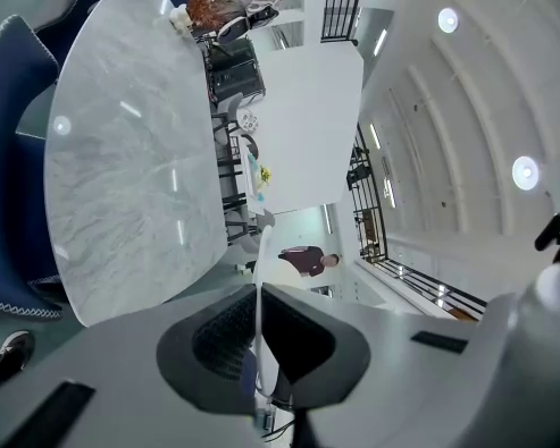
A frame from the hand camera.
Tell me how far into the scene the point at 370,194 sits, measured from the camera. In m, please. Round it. 5.01 meters.
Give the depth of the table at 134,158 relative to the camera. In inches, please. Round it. 10 inches.
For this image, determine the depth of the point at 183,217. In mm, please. 441 millimeters.
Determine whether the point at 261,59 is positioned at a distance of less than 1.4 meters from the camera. No.
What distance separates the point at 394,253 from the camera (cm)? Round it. 548 centimeters.
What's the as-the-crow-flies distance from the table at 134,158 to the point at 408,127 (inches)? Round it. 299 inches.
